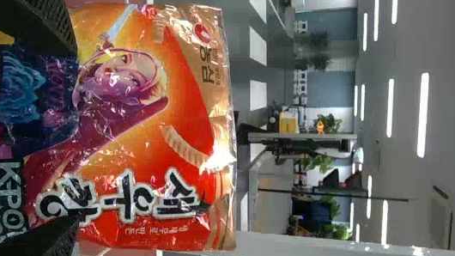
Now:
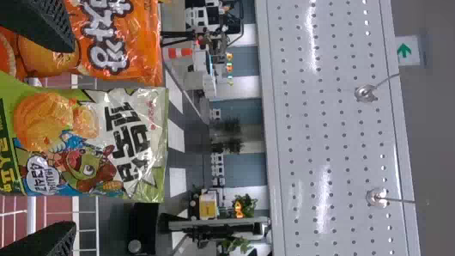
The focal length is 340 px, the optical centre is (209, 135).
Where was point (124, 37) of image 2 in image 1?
out of view
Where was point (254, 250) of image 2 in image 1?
[335, 170]
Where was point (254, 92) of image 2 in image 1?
[348, 1]
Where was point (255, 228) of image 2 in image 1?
[342, 144]
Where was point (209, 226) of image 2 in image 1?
[290, 139]
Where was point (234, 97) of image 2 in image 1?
[325, 7]
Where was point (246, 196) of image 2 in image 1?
[330, 116]
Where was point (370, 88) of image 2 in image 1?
out of view
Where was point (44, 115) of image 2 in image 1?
out of view
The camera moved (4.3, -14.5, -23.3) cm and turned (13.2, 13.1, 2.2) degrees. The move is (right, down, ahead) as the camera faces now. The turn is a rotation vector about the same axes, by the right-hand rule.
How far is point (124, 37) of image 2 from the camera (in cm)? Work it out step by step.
Same point in image 1: out of view, so can't triangulate
Depth ≈ 46.4 cm
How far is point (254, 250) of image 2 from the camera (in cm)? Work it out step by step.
Same point in image 1: (335, 170)
Lens distortion: small
Without the rotation = (335, 170) rotated by (-13.2, -13.1, -2.2) degrees = (259, 245)
Shift in x = 259 − 254 = 5 px, too small to triangulate
Depth ≈ 570.1 cm
